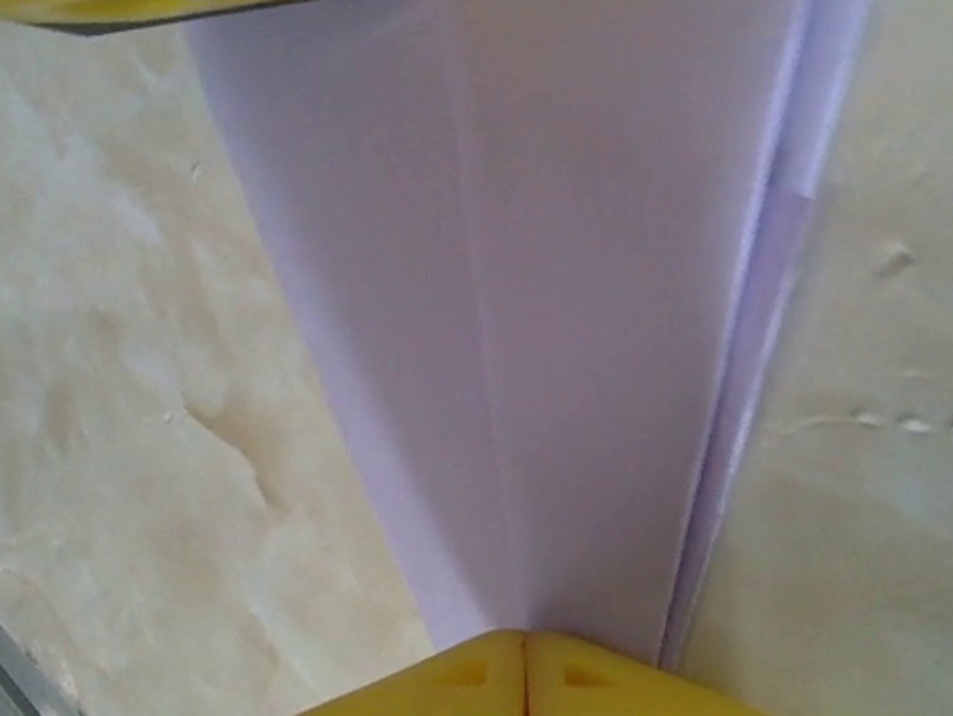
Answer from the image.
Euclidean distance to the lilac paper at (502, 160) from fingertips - 6cm.
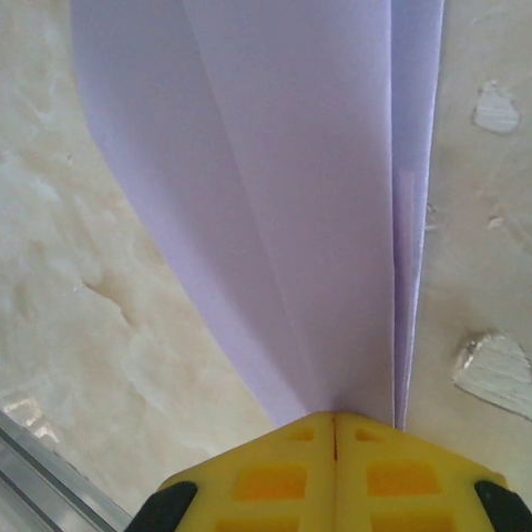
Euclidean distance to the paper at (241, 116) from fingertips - 7cm.
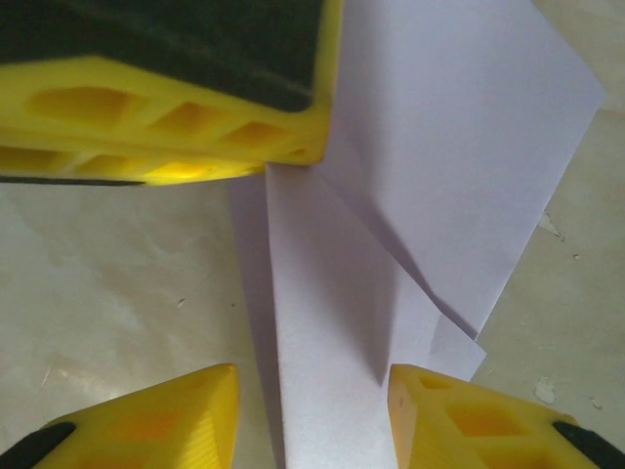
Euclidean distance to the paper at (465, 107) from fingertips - 11cm.
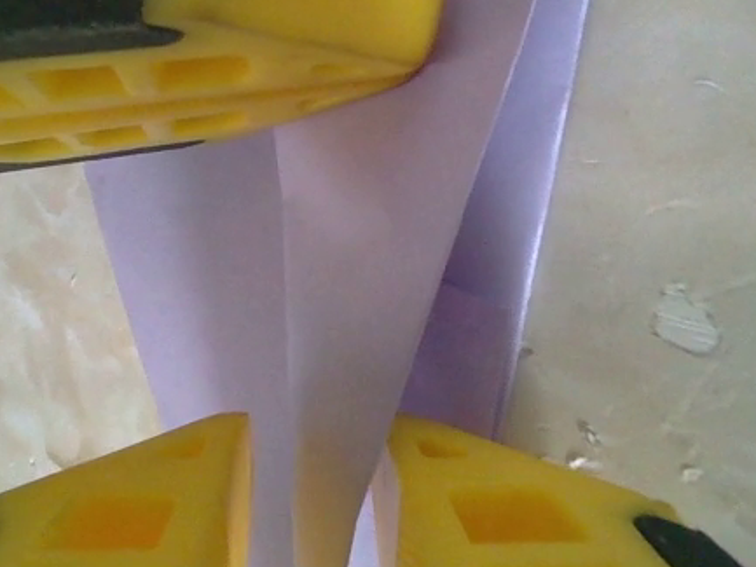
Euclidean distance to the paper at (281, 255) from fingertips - 3cm.
